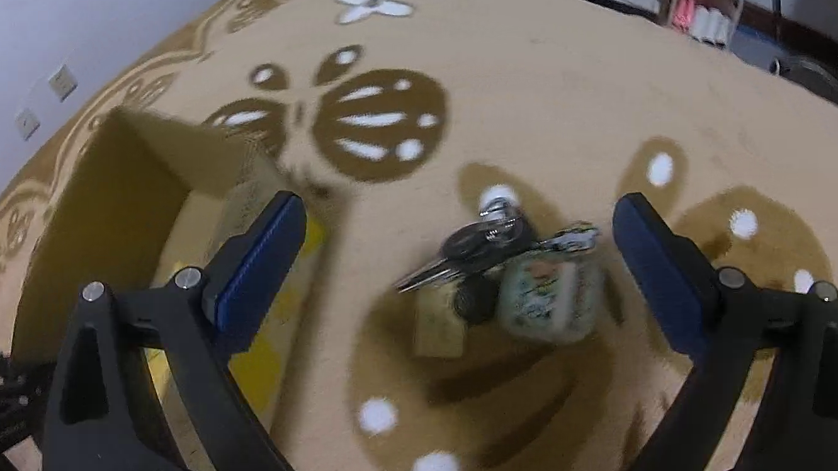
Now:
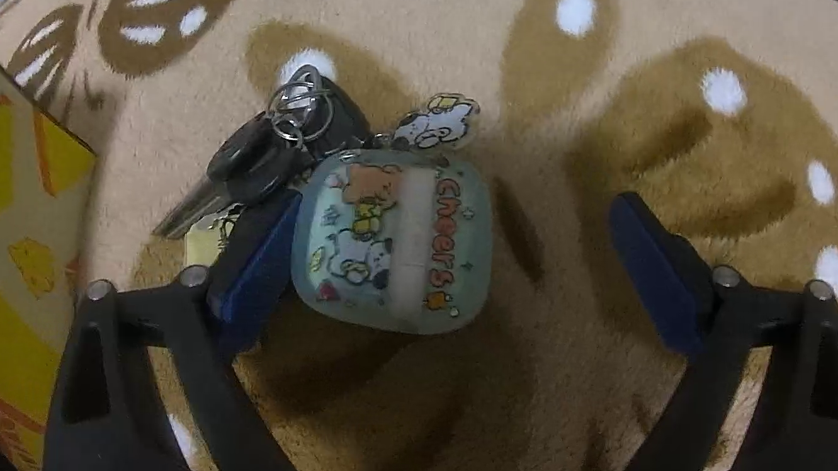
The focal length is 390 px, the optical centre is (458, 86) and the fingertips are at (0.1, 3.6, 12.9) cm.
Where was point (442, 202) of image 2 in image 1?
[580, 278]
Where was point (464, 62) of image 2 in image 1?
[592, 201]
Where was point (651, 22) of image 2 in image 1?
[707, 177]
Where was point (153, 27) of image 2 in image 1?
[372, 146]
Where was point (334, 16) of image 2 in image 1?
[513, 162]
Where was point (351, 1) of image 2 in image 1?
[523, 151]
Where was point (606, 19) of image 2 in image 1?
[678, 175]
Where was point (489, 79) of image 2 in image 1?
[606, 212]
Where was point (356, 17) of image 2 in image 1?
[528, 164]
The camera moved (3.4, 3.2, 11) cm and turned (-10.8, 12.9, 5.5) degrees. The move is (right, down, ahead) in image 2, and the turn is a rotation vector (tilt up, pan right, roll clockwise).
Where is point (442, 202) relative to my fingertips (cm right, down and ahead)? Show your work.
In image 1: (580, 278)
Lens distortion: too large to triangulate
Estimated depth ≈ 10.1 cm
Right of the camera = (x - centre x) × depth / focal length = (442 - 458) × 10.1 / 390 = -0.4 cm
Down from the camera = (y - centre y) × depth / focal length = (202 - 86) × 10.1 / 390 = 3.0 cm
Offset = (right, down, depth) - fingertips = (-0.4, 3.0, 10.1) - (0.1, 3.6, 12.9) = (-0.5, -0.6, -2.8) cm
Between the fingers? maybe
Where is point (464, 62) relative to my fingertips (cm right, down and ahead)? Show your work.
In image 1: (592, 201)
Lens distortion: too large to triangulate
Estimated depth ≈ 14.9 cm
Right of the camera = (x - centre x) × depth / focal length = (464 - 458) × 14.9 / 390 = 0.2 cm
Down from the camera = (y - centre y) × depth / focal length = (62 - 86) × 14.9 / 390 = -0.9 cm
Offset = (right, down, depth) - fingertips = (0.2, -0.9, 14.9) - (0.1, 3.6, 12.9) = (0.1, -4.5, 2.0) cm
Between the fingers? no
